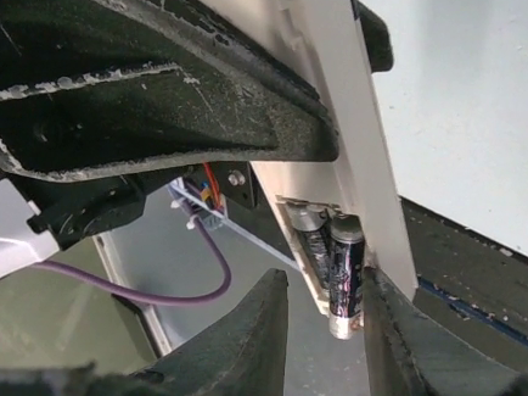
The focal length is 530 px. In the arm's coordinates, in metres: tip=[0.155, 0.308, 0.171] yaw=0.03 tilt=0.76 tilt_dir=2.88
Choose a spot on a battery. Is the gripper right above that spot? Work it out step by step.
Battery: pixel (307, 216)
Going straight down, the gripper lands at: (328, 275)
Offset right in the picture ≈ -0.004 m
Offset up in the picture ≈ 0.022 m
Picture right, in the arm's axes = (cos(yaw), sin(yaw)) = (cos(0.03), sin(0.03)) = (1.000, 0.030)
Picture up, in the arm's axes = (-sin(yaw), cos(yaw)) = (-0.030, 1.000)
Move = offset right × picture right + offset up × picture up = -0.004 × (1.000, 0.030) + 0.022 × (-0.030, 1.000) = (-0.005, 0.022) m
Target = tip + move = (0.155, 0.308) + (-0.005, 0.022) = (0.150, 0.330) m
Length of the move = √((-0.005)² + 0.022²) = 0.023 m
Lined up (within 0.02 m)? 0.023 ≥ 0.02, so no
